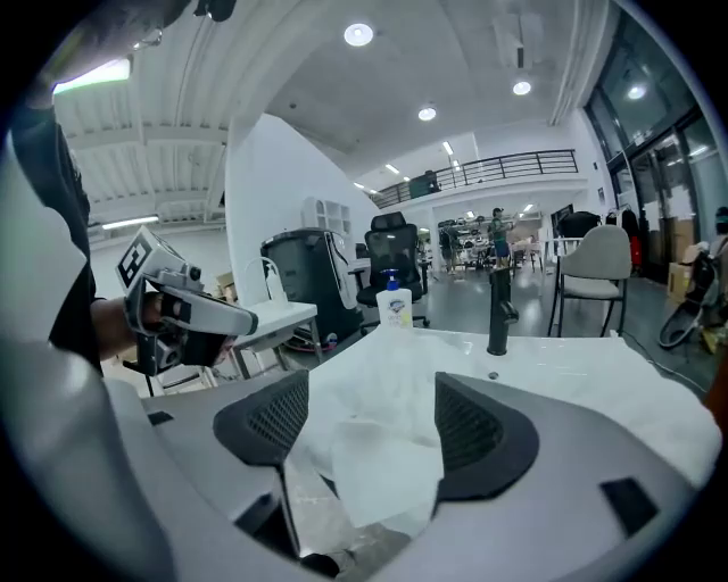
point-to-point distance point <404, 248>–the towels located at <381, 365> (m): 1.4
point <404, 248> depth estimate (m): 1.6
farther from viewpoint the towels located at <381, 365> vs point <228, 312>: towels located at <381, 365>
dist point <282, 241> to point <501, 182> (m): 6.4
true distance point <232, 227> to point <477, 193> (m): 6.5
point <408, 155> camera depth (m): 5.6
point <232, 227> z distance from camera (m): 1.2
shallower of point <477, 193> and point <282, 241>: point <282, 241>
